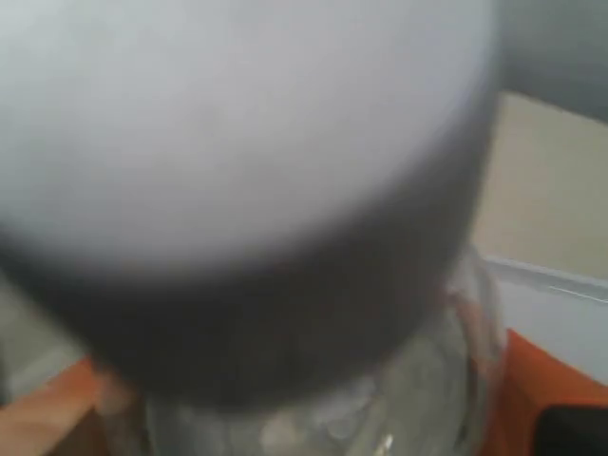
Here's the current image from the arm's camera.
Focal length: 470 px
Depth reading at the surface at column 579, row 66? In centimetres, please. 56.0 centimeters.
Depth reading at the surface at column 597, row 291? In centimetres, please. 37.8 centimeters.
Depth reading at the surface at column 491, row 158? In centimetres, please. 52.0 centimeters.
Depth reading at the surface at column 577, row 223? In centimetres, please. 43.5 centimeters.
Depth reading at the surface at column 596, row 288? In centimetres, please. 37.8 centimeters.
Depth reading at the surface at column 507, row 47? In centimetres, please. 61.4 centimeters.
The surface at column 507, row 47 is how far from the surface at column 577, row 223? In centimetres, please. 28.6 centimeters.
Depth estimate for the surface at column 560, row 158, please. In centimetres, please. 49.8 centimeters.
